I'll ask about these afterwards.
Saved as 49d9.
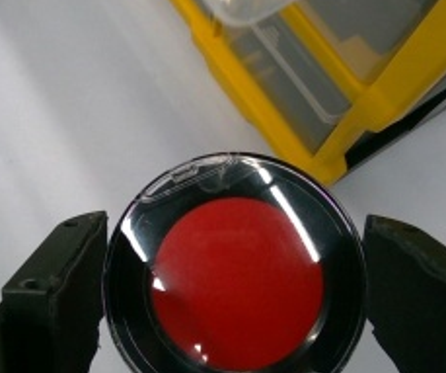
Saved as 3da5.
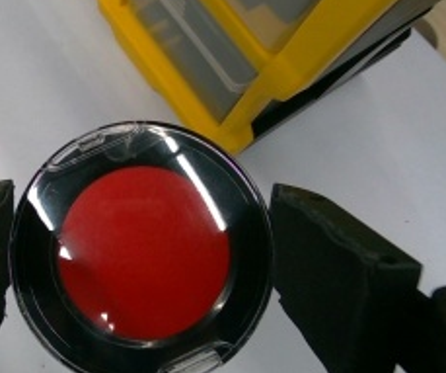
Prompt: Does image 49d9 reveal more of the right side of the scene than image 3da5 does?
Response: no

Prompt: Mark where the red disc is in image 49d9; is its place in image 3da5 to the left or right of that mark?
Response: left

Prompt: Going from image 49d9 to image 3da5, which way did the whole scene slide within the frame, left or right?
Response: left

